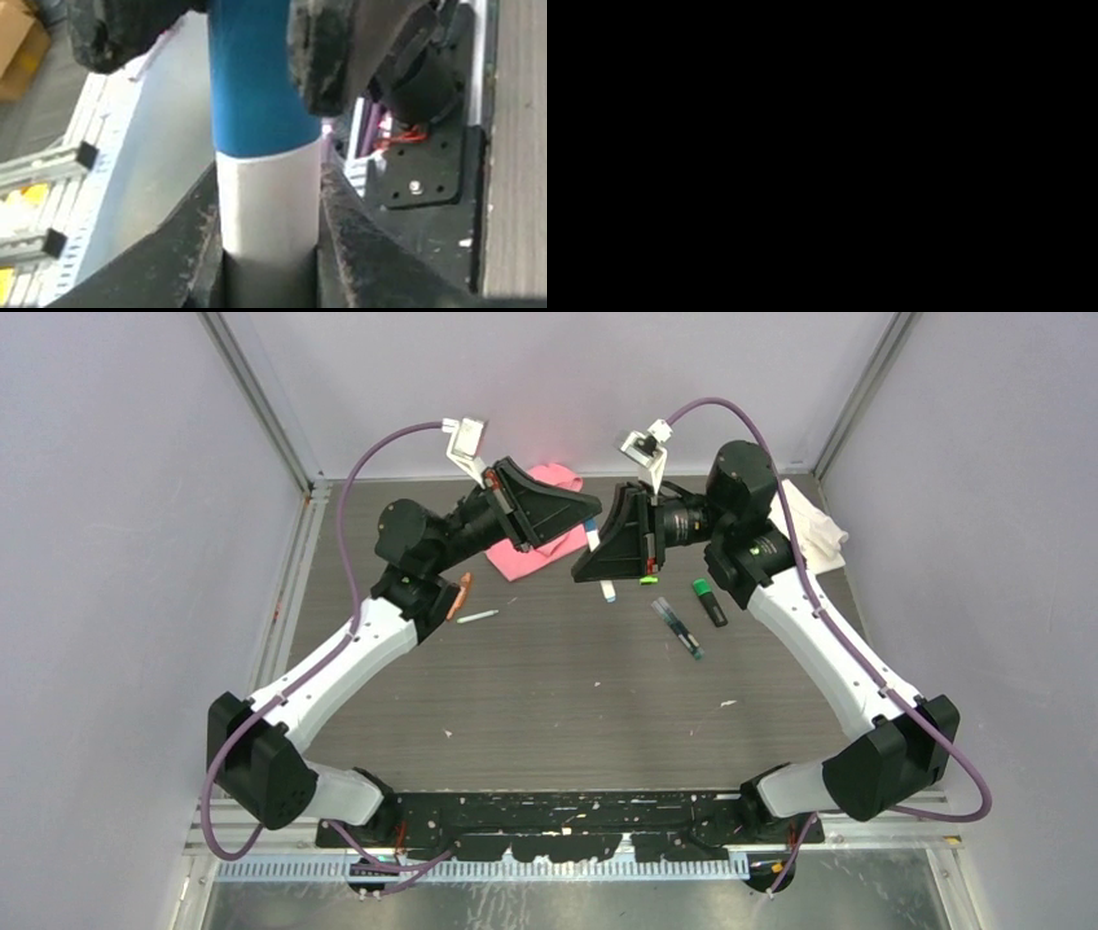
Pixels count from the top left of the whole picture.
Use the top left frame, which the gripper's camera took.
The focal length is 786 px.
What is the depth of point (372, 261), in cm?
9.2
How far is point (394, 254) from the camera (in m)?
0.095
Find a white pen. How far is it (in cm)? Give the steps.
Location: (272, 263)
Endpoints: (219, 187), (318, 182)
Size in pixels = sqrt((318 - 219)^2 + (187 - 182)^2) = 99 px
Physical size: about 1.2 cm
Distance = focal length * physical size / size in pixels = 786 * 1.2 / 99 = 9.5 cm
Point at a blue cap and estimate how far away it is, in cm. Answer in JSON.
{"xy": [260, 17], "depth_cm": 7.8}
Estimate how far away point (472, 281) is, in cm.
56.6
